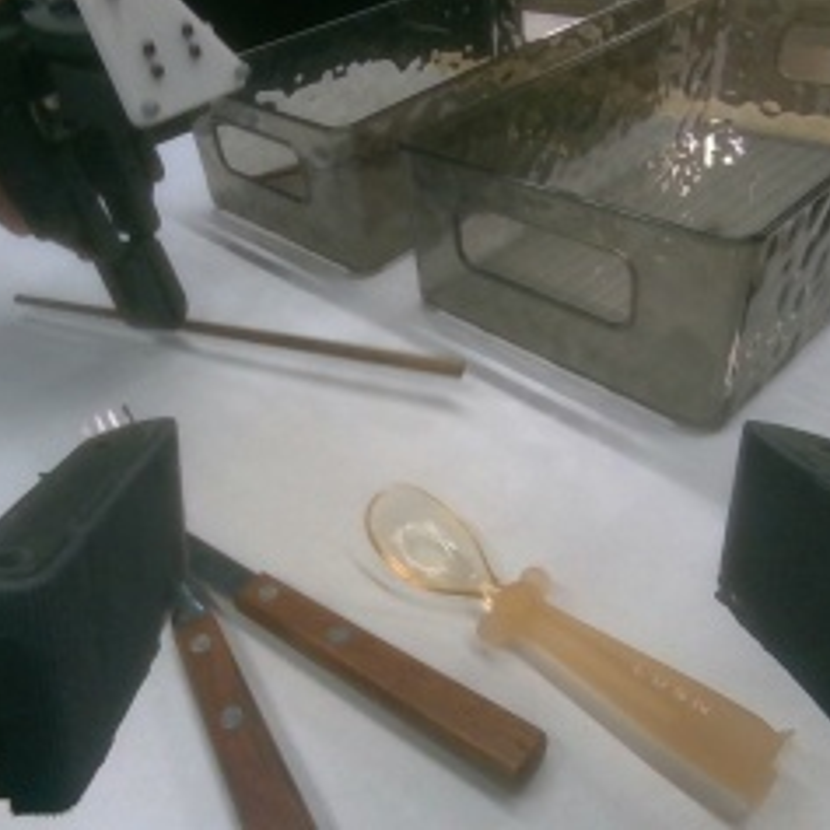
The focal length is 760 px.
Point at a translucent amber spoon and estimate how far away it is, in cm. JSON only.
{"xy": [698, 733], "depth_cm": 17.7}
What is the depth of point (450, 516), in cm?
25.3
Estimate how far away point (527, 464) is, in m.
0.269
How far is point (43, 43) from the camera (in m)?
0.245
